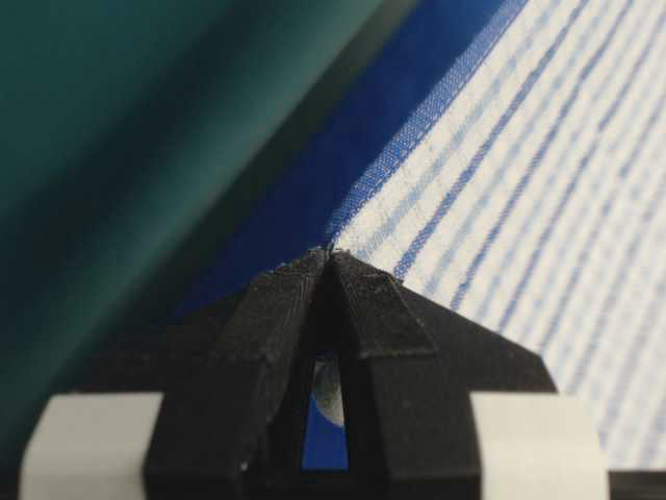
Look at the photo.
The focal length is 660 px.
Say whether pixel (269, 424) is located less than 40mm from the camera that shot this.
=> no
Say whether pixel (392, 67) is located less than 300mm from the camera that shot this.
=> no
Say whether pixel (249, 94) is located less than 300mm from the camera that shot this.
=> no
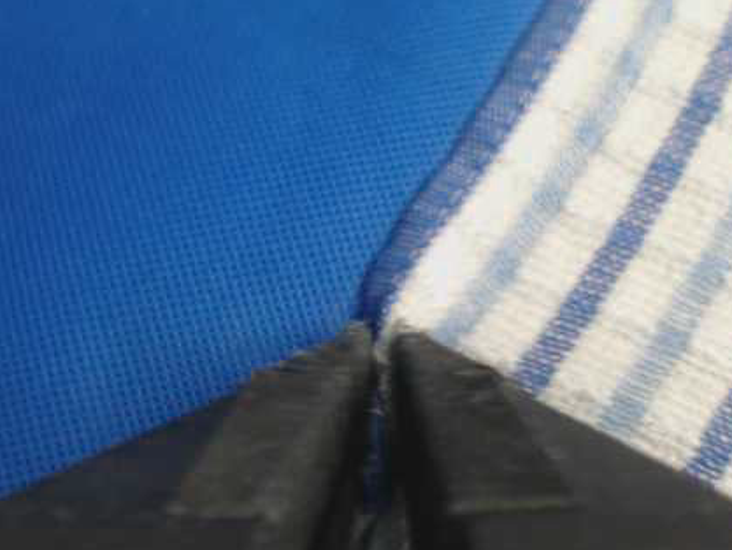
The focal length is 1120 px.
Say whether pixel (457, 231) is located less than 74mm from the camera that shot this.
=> no
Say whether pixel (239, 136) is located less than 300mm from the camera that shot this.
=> yes
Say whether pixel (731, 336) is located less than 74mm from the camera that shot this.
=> no
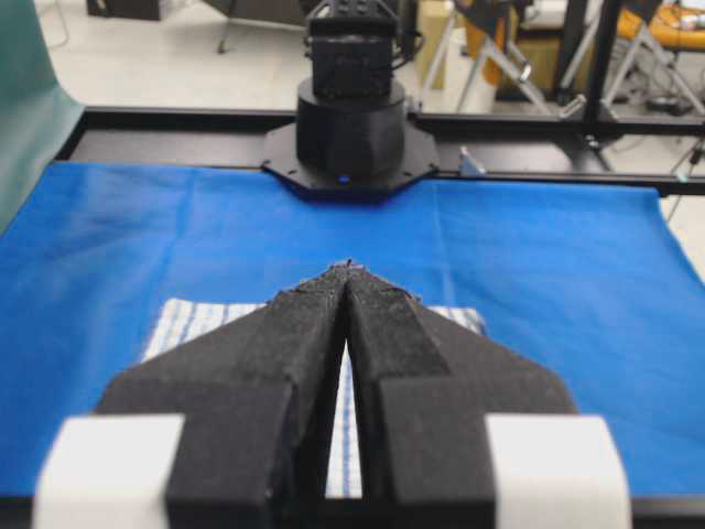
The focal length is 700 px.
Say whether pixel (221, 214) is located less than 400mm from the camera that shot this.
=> no
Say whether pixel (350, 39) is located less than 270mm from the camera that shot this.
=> no
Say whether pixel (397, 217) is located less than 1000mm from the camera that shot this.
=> yes
